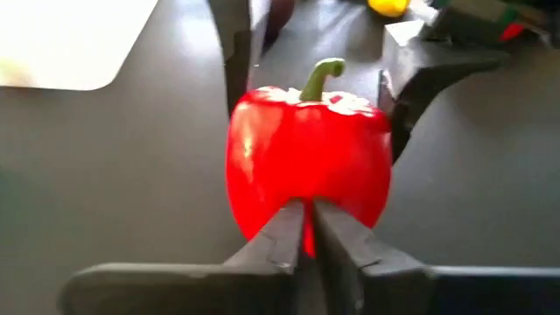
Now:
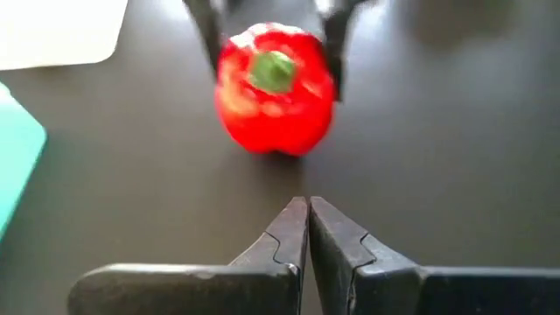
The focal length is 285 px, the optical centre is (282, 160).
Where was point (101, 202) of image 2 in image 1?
[41, 288]
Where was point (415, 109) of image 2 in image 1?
[478, 201]
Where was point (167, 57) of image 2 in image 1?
[175, 96]
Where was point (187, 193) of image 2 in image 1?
hidden
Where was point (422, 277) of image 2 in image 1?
on the gripper
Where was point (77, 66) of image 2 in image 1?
[63, 91]
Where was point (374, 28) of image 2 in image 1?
hidden
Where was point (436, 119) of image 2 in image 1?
[506, 217]
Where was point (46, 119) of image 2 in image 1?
[0, 152]
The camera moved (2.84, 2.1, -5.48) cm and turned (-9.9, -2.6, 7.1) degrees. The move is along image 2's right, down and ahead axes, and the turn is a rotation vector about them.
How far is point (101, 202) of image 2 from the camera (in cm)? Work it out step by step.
In image 1: (41, 288)
Lens distortion: small
Without the rotation = (41, 288) rotated by (9.9, 2.6, -7.1) degrees = (90, 254)
Parallax in y = 254 - 202 = 52 px
Pixels from centre = 254 - 160 = 94 px
Depth = (focal length × move down - pixels from centre × move ahead) / parallax = (285 × 2.1 - 94 × (-5.48)) / 52 = (598.5 - (-515.12)) / 52 = 1113.62 / 52 = 21.4 cm
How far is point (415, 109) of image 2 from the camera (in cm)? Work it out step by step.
In image 1: (478, 201)
Lens distortion: small
Without the rotation = (478, 201) rotated by (9.9, 2.6, -7.1) degrees = (498, 126)
Parallax in x = 498 - 415 = 83 px
Pixels from centre = 498 - 282 = 216 px
Depth = (focal length × move right - pixels from centre × move ahead) / parallax = (285 × 2.84 - 216 × (-5.48)) / 83 = (809.4 - (-1183.68)) / 83 = 1993.08 / 83 = 24.0 cm
